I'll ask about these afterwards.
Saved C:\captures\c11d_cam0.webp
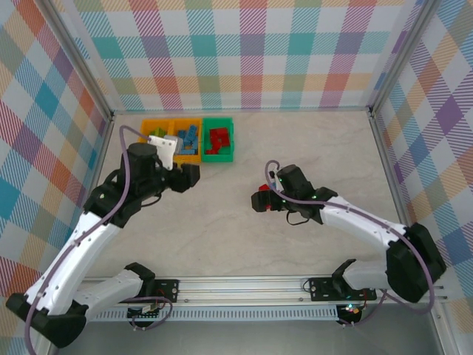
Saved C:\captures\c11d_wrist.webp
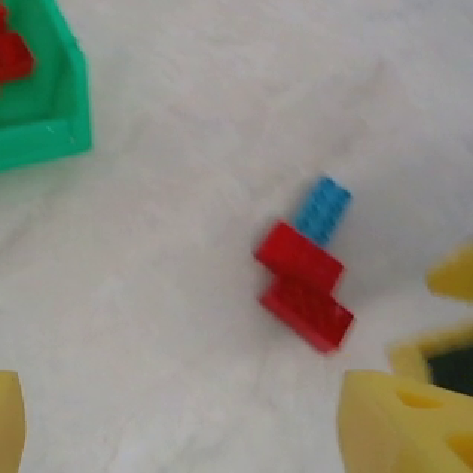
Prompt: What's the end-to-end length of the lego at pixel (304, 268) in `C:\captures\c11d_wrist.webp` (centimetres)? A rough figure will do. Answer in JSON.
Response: {"value_cm": 6}

